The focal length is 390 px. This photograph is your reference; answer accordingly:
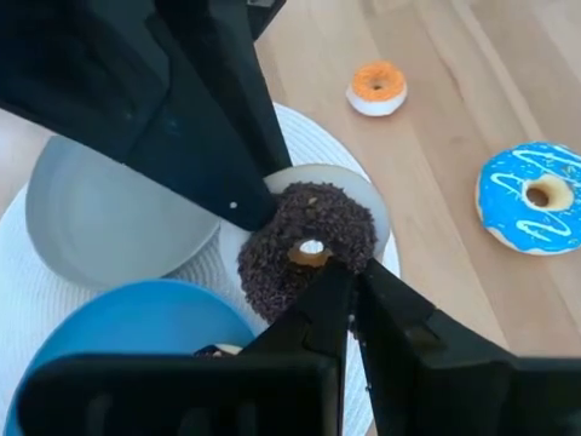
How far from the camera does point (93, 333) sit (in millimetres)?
305

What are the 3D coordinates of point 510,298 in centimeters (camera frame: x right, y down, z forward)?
(15.6, 5.7, 27.0)

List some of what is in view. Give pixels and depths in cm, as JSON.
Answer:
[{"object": "orange donut", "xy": [379, 89], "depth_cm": 32.5}, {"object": "chocolate donut", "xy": [310, 247], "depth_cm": 11.2}]

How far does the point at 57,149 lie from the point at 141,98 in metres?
0.33

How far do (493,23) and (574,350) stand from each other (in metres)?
0.28

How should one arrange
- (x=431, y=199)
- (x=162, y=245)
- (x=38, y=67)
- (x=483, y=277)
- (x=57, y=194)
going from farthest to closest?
(x=57, y=194), (x=162, y=245), (x=431, y=199), (x=483, y=277), (x=38, y=67)

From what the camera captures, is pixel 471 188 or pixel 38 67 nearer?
pixel 38 67

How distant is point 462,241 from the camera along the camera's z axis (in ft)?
0.95

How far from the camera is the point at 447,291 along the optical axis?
11.04 inches

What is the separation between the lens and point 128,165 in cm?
10.8

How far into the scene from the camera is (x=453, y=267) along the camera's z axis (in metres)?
0.28

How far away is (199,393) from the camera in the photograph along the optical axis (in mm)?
36

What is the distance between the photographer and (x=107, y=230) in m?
0.35

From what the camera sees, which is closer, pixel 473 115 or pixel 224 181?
pixel 224 181

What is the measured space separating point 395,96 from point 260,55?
14.7 centimetres

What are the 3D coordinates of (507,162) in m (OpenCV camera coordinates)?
(0.155, -0.039, 0.271)

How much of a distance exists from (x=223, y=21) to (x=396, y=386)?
0.10 metres

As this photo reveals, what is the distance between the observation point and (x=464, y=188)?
30.2cm
